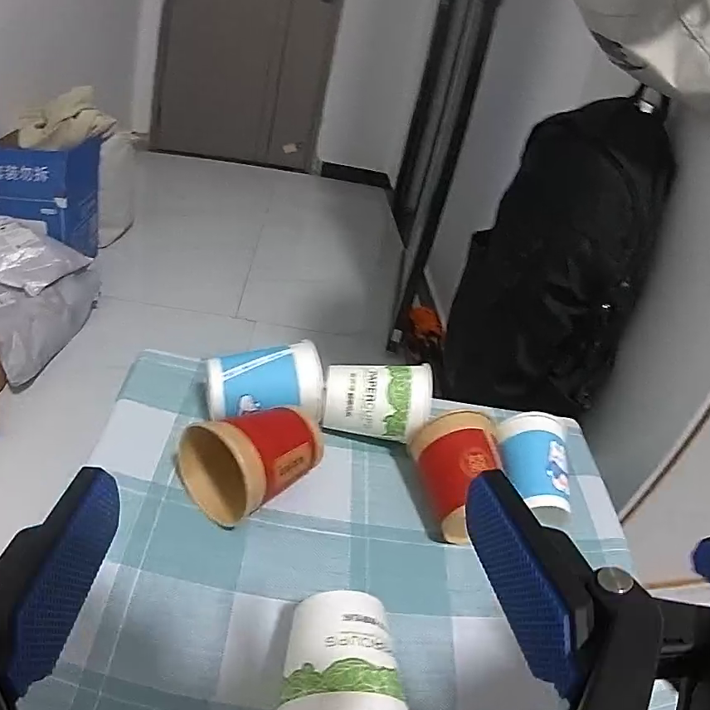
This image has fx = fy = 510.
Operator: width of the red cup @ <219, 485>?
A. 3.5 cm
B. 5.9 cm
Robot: B. 5.9 cm
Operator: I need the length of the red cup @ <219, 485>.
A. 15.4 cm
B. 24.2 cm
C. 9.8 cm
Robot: C. 9.8 cm
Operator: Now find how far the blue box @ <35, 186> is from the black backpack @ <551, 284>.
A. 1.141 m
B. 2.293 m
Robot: A. 1.141 m
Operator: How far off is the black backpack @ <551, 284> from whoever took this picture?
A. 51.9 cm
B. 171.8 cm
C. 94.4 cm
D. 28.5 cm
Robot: A. 51.9 cm
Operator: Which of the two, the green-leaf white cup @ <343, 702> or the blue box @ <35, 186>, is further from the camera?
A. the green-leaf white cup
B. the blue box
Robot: B. the blue box
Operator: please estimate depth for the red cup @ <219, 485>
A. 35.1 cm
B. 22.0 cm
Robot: A. 35.1 cm
